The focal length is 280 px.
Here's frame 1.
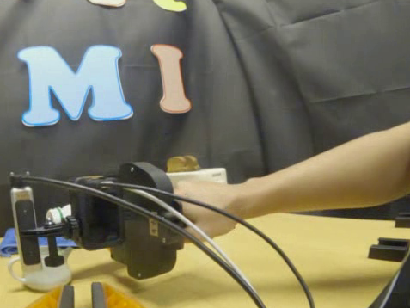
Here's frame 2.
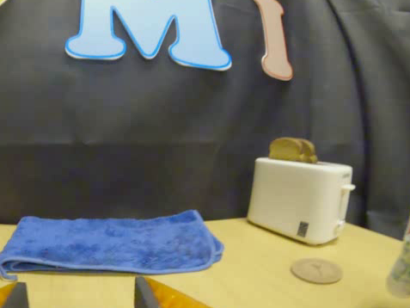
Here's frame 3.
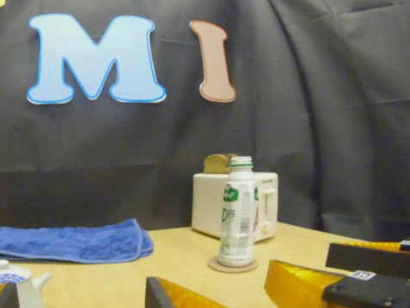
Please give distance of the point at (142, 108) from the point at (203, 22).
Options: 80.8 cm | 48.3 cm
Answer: 48.3 cm
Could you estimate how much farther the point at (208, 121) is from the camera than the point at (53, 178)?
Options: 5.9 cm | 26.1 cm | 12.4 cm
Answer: 26.1 cm
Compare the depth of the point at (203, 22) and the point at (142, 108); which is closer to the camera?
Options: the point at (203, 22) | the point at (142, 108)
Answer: the point at (142, 108)
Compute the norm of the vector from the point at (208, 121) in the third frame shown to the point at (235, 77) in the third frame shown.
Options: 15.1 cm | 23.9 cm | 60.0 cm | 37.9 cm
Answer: 23.9 cm
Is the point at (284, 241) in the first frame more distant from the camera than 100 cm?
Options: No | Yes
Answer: No
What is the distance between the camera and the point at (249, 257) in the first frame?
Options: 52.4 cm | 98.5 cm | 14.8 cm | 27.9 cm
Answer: 52.4 cm
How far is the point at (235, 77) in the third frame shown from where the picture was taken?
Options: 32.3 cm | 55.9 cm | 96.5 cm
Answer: 96.5 cm
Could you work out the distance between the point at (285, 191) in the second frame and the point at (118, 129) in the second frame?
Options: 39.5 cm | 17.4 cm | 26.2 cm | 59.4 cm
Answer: 39.5 cm
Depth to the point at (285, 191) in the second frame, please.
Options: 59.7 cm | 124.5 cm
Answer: 59.7 cm
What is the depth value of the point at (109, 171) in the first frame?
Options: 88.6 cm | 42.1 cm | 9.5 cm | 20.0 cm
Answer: 88.6 cm
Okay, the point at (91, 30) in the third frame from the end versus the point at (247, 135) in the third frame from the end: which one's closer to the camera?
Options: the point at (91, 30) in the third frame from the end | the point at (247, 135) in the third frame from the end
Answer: the point at (91, 30) in the third frame from the end
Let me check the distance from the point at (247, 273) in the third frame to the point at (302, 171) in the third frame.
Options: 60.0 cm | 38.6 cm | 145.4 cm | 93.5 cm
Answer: 60.0 cm
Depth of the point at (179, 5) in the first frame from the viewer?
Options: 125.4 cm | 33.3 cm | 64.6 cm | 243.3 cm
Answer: 125.4 cm
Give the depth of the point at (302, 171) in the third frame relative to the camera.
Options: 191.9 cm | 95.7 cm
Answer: 95.7 cm
